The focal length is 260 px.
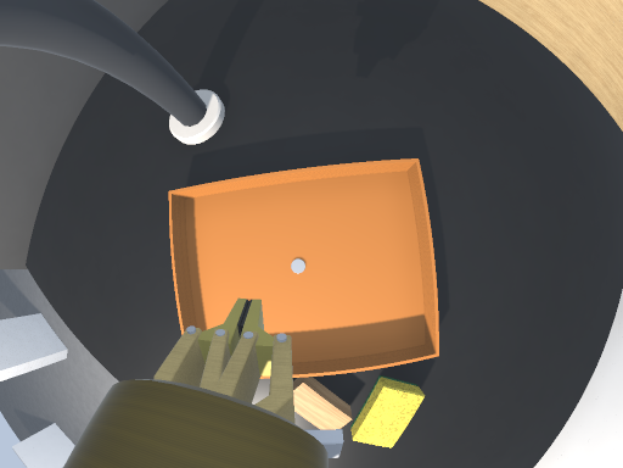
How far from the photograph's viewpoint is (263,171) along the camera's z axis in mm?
340

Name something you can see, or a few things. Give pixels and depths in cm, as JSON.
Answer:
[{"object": "block", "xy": [320, 405], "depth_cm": 28.0}, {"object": "tray", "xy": [341, 248], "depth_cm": 32.5}, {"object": "sponge", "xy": [386, 412], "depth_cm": 27.4}, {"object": "coin", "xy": [298, 266], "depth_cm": 32.3}]

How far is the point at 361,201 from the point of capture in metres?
0.328

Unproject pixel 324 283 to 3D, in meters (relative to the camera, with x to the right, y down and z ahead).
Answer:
(0.016, 0.062, 0.322)

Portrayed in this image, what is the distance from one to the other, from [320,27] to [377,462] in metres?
0.742

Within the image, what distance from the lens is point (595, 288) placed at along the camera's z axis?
29.5 cm

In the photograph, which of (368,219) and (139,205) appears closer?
(368,219)

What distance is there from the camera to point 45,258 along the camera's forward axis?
13.91 inches

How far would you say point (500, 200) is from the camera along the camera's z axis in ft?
1.054

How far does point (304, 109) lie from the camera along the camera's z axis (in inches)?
13.56

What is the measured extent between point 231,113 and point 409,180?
0.274m

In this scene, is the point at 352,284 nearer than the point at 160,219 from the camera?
Yes

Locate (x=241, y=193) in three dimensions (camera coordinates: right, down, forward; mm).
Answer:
(-93, -54, 336)

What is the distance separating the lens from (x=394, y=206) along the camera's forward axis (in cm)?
32.5

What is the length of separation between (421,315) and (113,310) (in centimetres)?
48.0

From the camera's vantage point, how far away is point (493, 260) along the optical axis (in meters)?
0.316

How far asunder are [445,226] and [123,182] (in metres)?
0.506
